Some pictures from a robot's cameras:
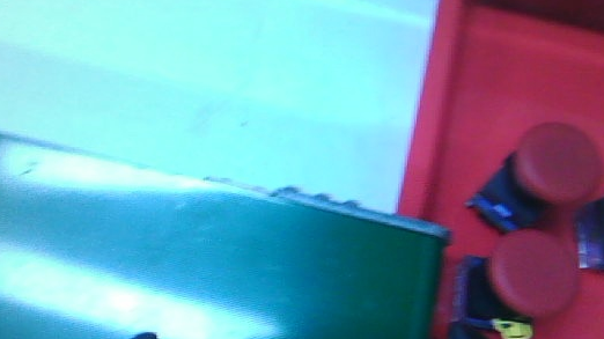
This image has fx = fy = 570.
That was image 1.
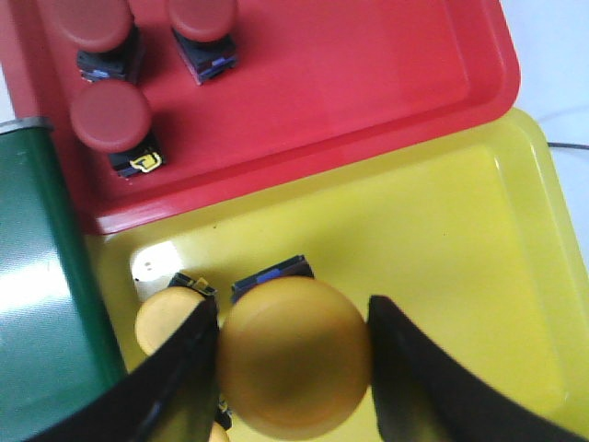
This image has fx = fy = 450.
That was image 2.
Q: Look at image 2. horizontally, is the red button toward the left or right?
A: Left.
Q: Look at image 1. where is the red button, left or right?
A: Right.
